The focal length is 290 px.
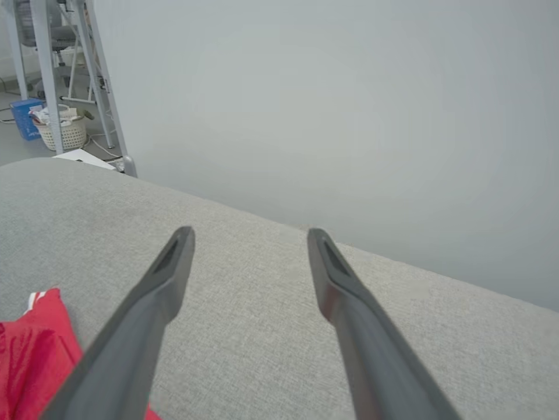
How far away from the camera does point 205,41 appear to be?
52.0 cm

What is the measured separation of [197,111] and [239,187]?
0.639 feet

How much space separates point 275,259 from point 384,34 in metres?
0.342

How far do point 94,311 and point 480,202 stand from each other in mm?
539

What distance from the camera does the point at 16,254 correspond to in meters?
0.299

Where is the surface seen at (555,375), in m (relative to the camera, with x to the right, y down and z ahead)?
(0.243, 0.146, 0.270)

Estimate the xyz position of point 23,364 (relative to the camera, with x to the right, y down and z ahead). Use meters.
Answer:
(-0.177, 0.109, 0.172)

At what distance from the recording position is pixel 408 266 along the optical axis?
15.09 inches

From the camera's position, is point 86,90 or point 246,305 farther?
point 86,90

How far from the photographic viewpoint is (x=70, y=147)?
1350 mm

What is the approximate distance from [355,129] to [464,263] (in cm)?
29.6

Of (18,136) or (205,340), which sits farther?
(18,136)

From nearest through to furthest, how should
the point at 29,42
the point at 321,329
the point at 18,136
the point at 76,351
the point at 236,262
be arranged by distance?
1. the point at 76,351
2. the point at 321,329
3. the point at 236,262
4. the point at 18,136
5. the point at 29,42

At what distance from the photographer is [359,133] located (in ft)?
1.617

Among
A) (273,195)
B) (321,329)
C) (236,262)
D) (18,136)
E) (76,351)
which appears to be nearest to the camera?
(76,351)

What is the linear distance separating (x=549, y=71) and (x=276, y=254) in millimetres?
391

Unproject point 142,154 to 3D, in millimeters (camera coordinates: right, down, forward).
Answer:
(-393, -158, 776)

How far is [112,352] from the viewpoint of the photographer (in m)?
0.059

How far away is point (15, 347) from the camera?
0.171 m

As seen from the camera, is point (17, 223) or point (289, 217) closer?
point (17, 223)

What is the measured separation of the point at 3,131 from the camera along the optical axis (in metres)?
1.570

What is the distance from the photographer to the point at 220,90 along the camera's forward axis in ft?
1.837

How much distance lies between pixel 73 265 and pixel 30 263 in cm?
5.2
